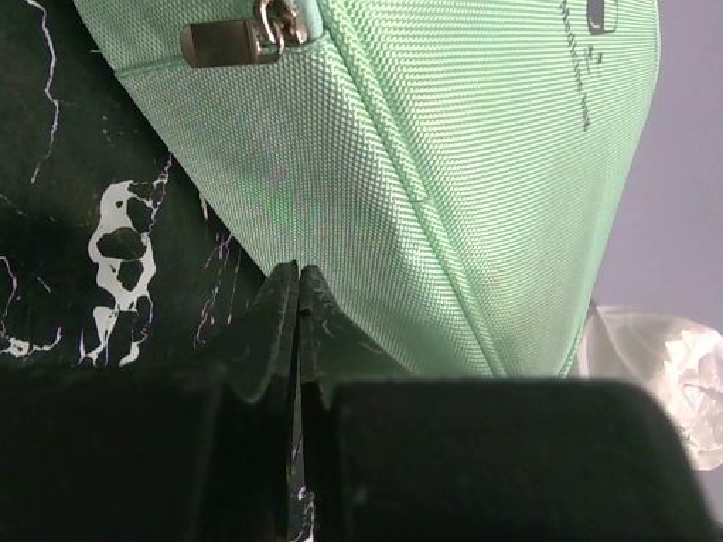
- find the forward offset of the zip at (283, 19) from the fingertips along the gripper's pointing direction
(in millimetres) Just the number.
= 21
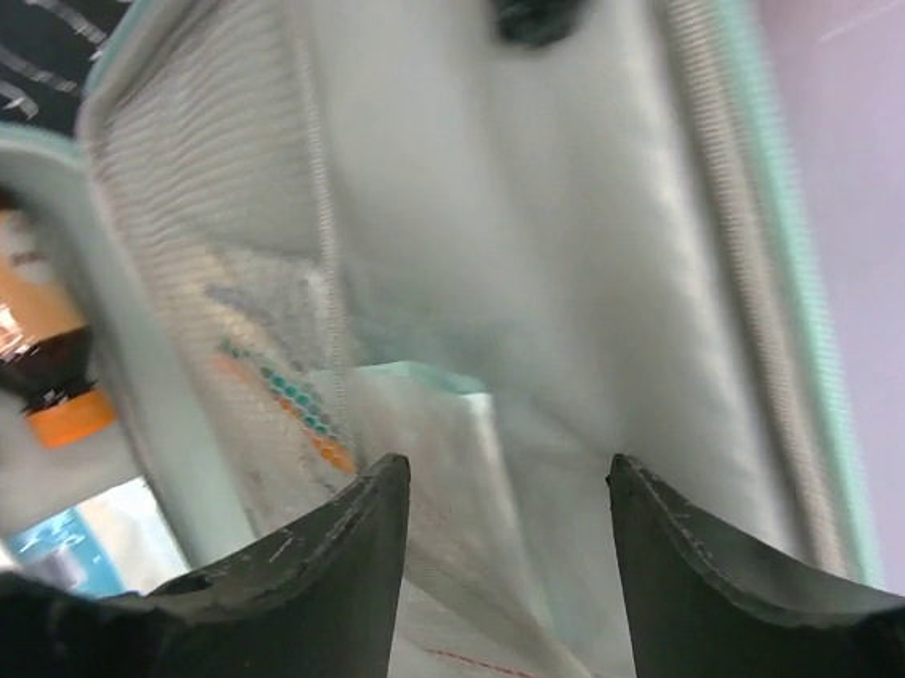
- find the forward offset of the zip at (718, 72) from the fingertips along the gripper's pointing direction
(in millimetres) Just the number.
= 13
